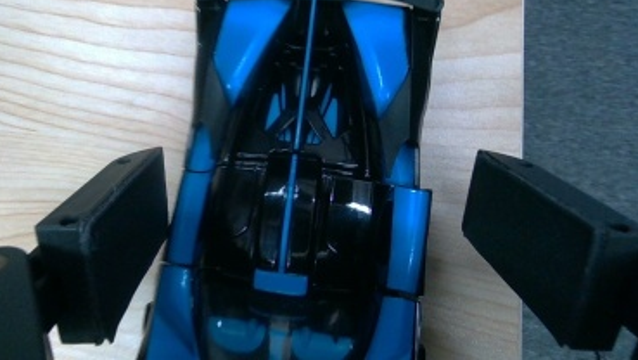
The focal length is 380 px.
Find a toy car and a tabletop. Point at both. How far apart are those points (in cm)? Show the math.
Toy car: at (301, 179), depth ≈ 7.6 cm
Tabletop: at (42, 75), depth ≈ 14.0 cm
Difference in the image plane ≈ 9.9 cm
Depth difference = 14.0 − 7.6 = 6.4 cm
Straight-line distance = √(difference in the image plane² + depth difference²) = √(9.9² + 6.4²) = 11.8 cm
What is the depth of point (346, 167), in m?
0.081
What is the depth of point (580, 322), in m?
0.063
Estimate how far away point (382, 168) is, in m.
0.080
